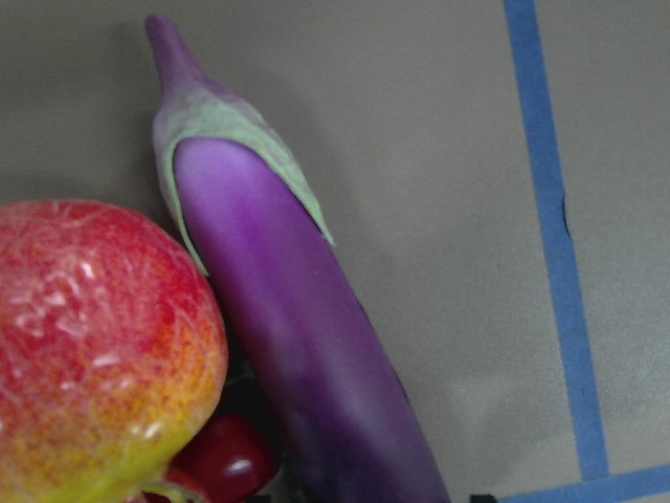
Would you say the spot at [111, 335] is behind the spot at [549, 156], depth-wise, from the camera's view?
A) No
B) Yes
A)
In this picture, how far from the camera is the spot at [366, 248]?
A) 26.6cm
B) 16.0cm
B)
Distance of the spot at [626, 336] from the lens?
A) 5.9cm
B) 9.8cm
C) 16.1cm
C)
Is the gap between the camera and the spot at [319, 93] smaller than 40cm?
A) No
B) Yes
B)
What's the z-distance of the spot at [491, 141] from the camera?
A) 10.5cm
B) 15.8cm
B)
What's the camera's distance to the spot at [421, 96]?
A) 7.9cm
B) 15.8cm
B)
